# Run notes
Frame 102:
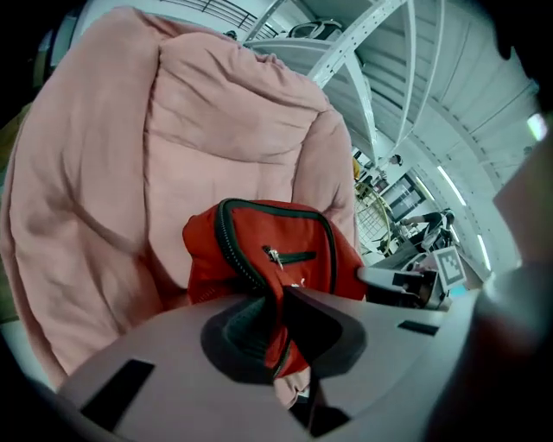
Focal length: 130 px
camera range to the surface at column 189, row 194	0.201 meters
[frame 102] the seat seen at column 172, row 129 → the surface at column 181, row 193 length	0.105 meters
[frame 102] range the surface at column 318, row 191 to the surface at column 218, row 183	0.249 meters
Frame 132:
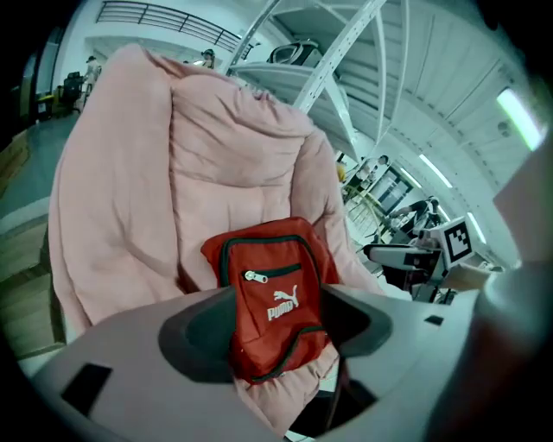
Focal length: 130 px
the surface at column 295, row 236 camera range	0.299 meters
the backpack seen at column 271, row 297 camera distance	0.218 meters
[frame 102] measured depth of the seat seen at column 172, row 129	0.142 meters
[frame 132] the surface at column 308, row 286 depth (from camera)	0.269 meters
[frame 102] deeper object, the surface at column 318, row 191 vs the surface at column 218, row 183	The surface at column 318, row 191
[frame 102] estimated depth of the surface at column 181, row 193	0.190 meters
